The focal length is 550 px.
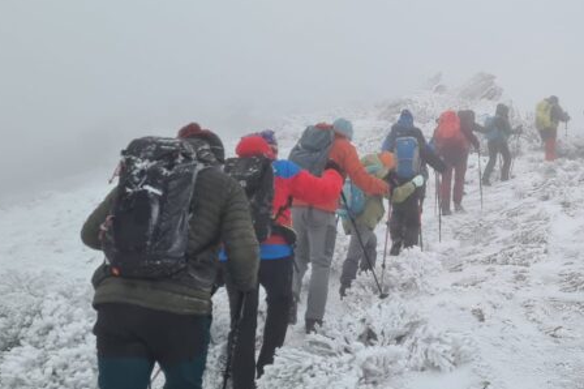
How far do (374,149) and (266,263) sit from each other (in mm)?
21884

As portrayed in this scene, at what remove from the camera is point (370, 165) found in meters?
8.26

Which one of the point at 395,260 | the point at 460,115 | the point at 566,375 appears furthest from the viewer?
the point at 460,115

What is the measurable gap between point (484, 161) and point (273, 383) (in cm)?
1821

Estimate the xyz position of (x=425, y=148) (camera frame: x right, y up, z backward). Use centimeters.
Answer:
(247, 85, -1002)

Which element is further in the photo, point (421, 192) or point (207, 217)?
point (421, 192)

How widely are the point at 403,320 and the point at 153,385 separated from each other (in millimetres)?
2773

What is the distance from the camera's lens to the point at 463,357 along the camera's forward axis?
5015 mm

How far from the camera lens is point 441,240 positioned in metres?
12.1

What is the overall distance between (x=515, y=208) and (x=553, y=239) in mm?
3591

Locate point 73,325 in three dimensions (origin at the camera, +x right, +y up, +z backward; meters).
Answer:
(-2.58, -1.55, -6.81)

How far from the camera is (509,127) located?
1665 cm

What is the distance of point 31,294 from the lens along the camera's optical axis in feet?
26.4

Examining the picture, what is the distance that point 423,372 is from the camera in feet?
16.1

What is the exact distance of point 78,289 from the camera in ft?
26.6

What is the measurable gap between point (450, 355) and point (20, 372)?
4.47m

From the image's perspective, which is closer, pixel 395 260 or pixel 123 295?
pixel 123 295

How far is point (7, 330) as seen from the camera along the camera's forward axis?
7.03m

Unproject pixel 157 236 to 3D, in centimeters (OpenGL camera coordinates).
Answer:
(-83, -26, -347)

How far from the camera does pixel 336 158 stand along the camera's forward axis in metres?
6.74

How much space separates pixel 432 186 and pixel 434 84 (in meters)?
25.0

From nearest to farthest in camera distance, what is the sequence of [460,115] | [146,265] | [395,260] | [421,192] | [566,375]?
1. [146,265]
2. [566,375]
3. [395,260]
4. [421,192]
5. [460,115]

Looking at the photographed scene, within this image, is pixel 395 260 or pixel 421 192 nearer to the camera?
pixel 395 260
